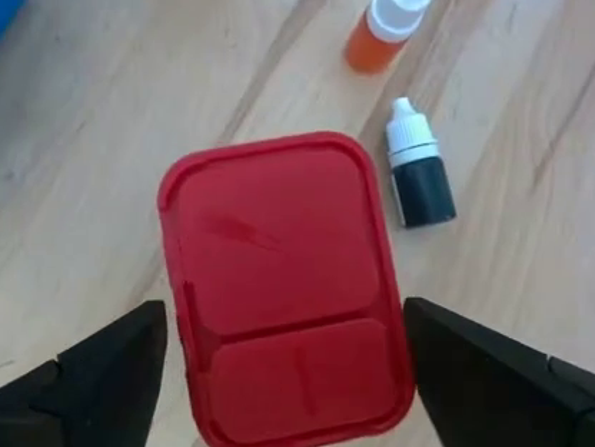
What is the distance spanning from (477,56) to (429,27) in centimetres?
2.3

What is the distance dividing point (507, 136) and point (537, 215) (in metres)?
0.035

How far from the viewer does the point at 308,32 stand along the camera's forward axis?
19.1 cm

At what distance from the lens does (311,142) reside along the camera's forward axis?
0.319 feet

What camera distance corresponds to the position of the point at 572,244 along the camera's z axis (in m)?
0.205

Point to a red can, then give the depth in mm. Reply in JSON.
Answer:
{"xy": [286, 294], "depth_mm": 95}

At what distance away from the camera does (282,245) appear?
9.5 cm

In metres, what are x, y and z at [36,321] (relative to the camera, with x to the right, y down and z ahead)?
(-0.099, 0.037, 0.165)

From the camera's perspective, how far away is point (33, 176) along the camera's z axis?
168mm

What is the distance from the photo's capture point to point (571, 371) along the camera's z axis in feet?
0.245

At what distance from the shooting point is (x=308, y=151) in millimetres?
97

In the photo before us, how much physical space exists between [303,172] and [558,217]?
15.1cm

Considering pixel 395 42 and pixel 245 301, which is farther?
pixel 395 42

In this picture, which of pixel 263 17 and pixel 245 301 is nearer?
pixel 245 301

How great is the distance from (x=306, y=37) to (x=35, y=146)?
0.116m

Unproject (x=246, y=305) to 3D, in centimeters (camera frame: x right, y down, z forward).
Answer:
(-1.0, 1.7, 9.4)

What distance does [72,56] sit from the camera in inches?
6.83
